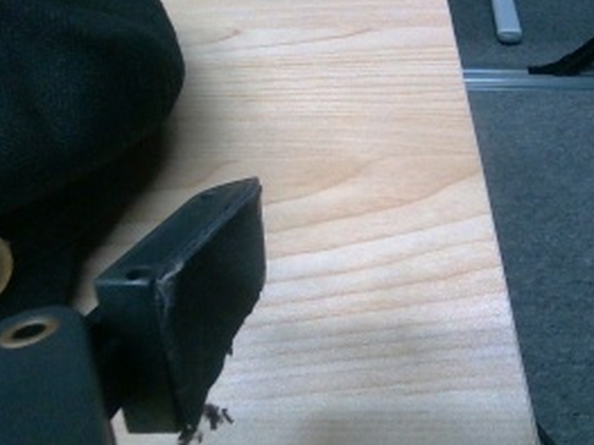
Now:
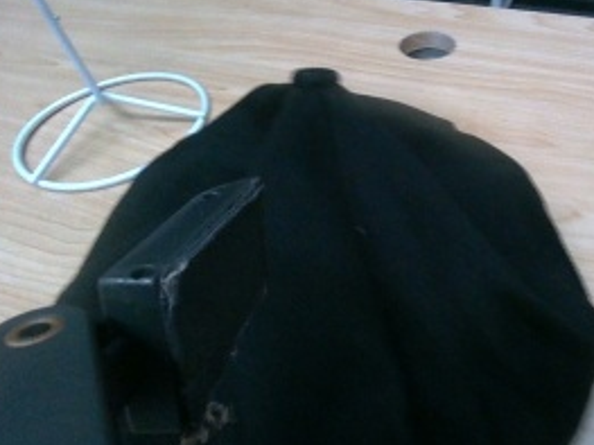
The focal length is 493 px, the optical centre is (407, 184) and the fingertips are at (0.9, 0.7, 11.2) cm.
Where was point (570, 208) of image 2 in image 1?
[231, 29]
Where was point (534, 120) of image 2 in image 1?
out of view
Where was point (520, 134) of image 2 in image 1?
out of view
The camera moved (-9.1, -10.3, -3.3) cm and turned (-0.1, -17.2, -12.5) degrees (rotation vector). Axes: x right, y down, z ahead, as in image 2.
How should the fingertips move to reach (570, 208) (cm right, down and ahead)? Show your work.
In image 1: (231, 29)
Lens distortion: small
Corrected for the turn = (231, 29) rotated by (0.1, 17.2, 12.5) degrees = (420, 18)
Parallax in y = 18 - 208 = -190 px
Pixels from centre = 18 - 184 = -166 px
Depth = (focal length * move down - pixels from centre * move ahead) / parallax = (493 * (-10.3) - (-166) * (-3.3)) / (-190) = (-5077.9 - 547.8) / (-190) = -5625.7 / (-190) = 29.6 cm
Right of the camera = (x - centre x) * depth / focal length = (570 - 407) * 29.6 / 493 = 9.8 cm
Down from the camera = (y - centre y) * depth / focal length = (208 - 184) * 29.6 / 493 = 1.4 cm
From the fingertips = (right, down, depth) - fingertips = (9.8, 1.4, 29.6) - (0.9, 0.7, 11.2) = (8.9, 0.7, 18.4) cm
Between the fingers? no
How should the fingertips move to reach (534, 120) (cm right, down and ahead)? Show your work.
In image 1: out of view, so can't triangulate
Estimated depth ~ 35.5 cm
Right of the camera = (x - centre x) * depth / focal length = (534 - 407) * 35.5 / 493 = 9.1 cm
Down from the camera = (y - centre y) * depth / focal length = (120 - 184) * 35.5 / 493 = -4.6 cm
From the fingertips = (right, down, depth) - fingertips = (9.1, -4.6, 35.5) - (0.9, 0.7, 11.2) = (8.2, -5.3, 24.3) cm
Between the fingers? no
